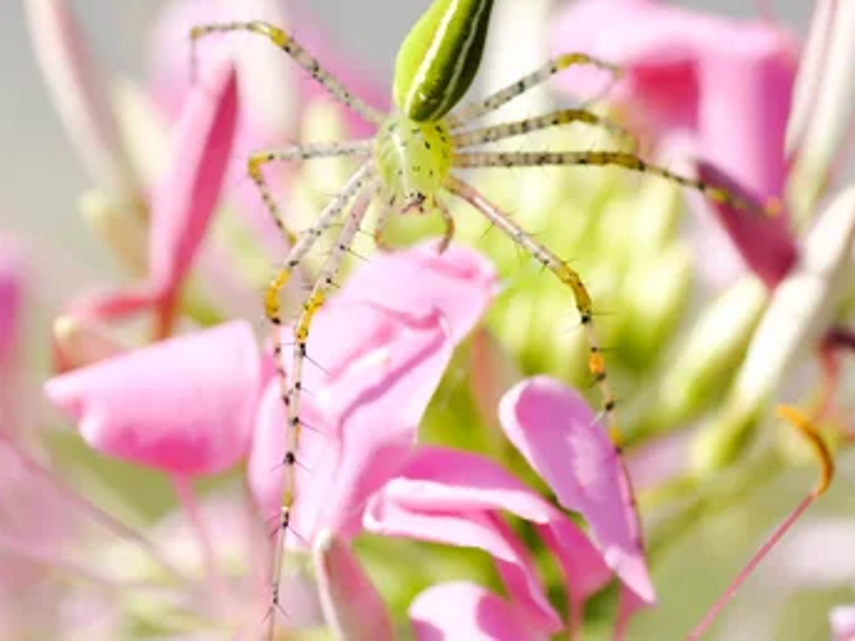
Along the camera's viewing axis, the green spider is 18 cm out.
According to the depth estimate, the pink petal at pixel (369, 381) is 15 cm from the camera.
